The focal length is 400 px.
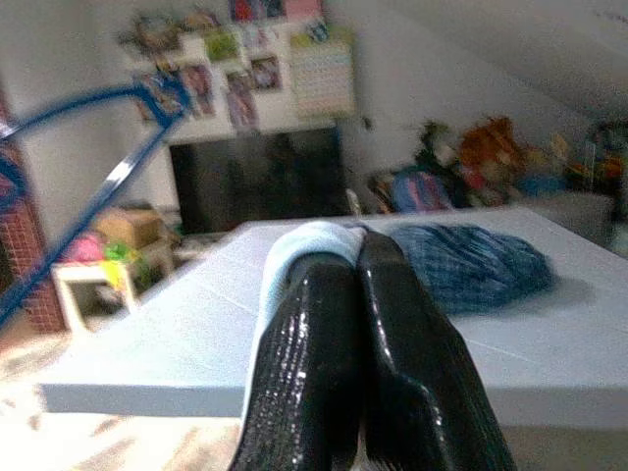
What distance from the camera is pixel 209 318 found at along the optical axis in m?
0.571

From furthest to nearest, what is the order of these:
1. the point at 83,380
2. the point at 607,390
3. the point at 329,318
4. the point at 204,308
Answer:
the point at 204,308
the point at 83,380
the point at 607,390
the point at 329,318

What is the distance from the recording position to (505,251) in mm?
483

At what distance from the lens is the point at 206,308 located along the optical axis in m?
0.605

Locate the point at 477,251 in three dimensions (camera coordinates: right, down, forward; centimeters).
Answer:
(19.8, 2.4, 48.1)

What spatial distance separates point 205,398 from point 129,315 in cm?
27.5

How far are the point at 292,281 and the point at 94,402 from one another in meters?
0.439

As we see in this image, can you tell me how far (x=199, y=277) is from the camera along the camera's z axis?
0.764 metres

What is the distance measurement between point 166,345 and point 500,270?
41.7 cm

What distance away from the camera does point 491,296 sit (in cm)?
46.6

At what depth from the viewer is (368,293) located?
0.234 ft

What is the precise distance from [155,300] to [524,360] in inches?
21.37

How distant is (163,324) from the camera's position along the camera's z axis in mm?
565

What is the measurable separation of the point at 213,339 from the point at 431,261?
0.287m

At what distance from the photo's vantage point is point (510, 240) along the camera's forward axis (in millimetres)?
506

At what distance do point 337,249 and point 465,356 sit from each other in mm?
33

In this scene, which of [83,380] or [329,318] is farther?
[83,380]

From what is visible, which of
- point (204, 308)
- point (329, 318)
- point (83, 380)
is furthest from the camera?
point (204, 308)

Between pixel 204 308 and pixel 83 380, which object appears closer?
pixel 83 380

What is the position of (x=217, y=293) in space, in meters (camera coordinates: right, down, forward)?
(-0.159, 0.103, 0.662)

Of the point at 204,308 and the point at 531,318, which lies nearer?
the point at 531,318

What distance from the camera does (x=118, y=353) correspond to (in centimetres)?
49.4

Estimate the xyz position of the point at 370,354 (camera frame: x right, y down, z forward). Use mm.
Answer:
(9, 20, 63)
